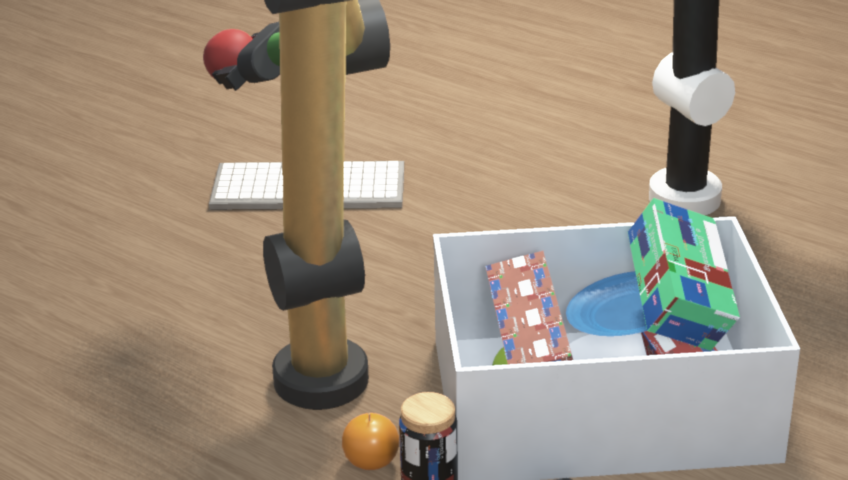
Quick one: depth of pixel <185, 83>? around 2.83m
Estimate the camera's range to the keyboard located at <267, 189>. around 2.47m
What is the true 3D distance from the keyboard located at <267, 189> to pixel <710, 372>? around 0.89m
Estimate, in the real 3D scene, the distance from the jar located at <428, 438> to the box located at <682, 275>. around 0.37m
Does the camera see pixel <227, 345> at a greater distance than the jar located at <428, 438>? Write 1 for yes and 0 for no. 1
